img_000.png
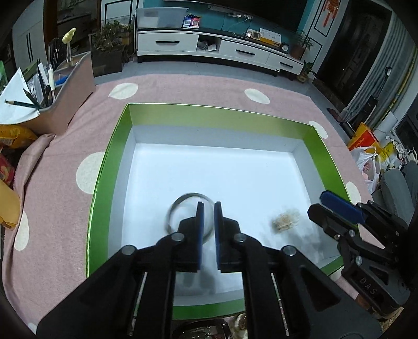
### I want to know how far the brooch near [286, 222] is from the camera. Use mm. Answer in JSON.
{"value_mm": 183}

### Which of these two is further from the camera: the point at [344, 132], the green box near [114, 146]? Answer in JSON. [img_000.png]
{"value": "point at [344, 132]"}

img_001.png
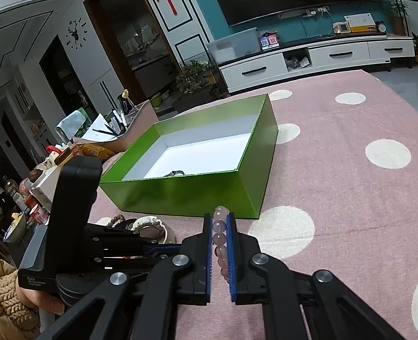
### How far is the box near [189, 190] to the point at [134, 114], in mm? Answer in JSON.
{"value_mm": 526}

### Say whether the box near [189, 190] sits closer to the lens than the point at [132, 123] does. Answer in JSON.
{"value": true}

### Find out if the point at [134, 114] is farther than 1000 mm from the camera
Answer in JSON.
{"value": false}

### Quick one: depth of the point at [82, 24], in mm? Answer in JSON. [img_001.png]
{"value_mm": 1943}

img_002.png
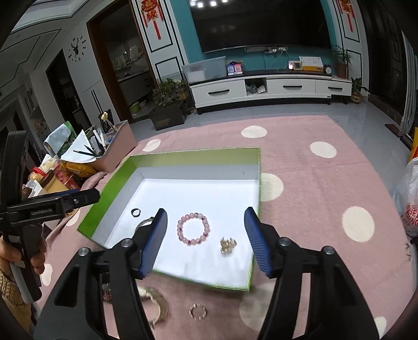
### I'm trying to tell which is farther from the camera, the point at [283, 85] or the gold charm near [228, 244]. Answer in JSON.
{"value": "point at [283, 85]"}

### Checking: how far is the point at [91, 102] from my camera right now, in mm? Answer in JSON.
{"value_mm": 2158}

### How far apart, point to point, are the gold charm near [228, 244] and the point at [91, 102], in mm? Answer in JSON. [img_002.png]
{"value_mm": 3160}

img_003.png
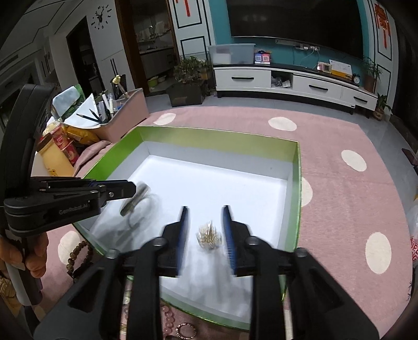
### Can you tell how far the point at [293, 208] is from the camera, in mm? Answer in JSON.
{"value_mm": 135}

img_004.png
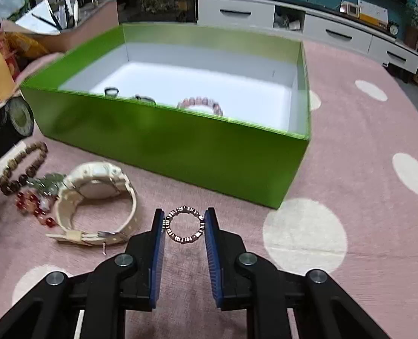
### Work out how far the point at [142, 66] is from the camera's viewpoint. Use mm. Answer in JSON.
{"value_mm": 338}

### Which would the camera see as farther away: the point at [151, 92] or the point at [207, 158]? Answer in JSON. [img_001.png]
{"value": "point at [151, 92]"}

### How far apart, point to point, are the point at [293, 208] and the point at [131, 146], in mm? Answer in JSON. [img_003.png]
{"value_mm": 275}

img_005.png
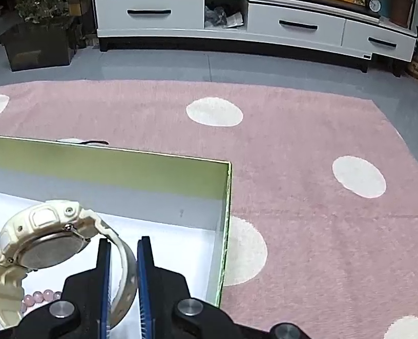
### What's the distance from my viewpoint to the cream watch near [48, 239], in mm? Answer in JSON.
{"value_mm": 113}

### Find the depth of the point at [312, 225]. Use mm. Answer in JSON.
{"value_mm": 274}

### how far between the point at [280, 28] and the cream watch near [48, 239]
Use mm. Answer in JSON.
{"value_mm": 1784}

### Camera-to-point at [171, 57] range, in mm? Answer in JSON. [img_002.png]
{"value_mm": 1632}

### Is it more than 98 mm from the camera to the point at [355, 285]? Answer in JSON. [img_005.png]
{"value": true}

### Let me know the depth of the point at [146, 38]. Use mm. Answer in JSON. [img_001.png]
{"value_mm": 3504}

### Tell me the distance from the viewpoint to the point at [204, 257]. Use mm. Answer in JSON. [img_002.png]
{"value_mm": 203}

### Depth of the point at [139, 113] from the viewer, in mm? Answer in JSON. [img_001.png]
{"value_mm": 624}

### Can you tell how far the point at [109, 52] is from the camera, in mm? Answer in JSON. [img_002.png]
{"value_mm": 2596}

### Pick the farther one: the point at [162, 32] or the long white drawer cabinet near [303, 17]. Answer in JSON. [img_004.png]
{"value": "long white drawer cabinet near [303, 17]"}

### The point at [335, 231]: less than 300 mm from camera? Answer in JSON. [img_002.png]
{"value": true}

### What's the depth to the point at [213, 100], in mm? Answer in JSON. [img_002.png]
{"value_mm": 1687}

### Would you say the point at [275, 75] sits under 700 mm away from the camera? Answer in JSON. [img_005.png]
{"value": false}

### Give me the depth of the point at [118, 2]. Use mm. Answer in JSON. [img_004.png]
{"value_mm": 2569}

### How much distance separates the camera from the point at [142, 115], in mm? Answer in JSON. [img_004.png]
{"value_mm": 149}

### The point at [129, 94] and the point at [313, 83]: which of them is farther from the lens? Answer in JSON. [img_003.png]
{"value": "point at [313, 83]"}

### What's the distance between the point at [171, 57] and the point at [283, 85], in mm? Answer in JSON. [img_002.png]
{"value_mm": 1383}

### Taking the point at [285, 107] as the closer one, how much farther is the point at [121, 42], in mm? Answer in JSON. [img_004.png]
{"value_mm": 45}

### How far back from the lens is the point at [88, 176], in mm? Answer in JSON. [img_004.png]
{"value_mm": 145}

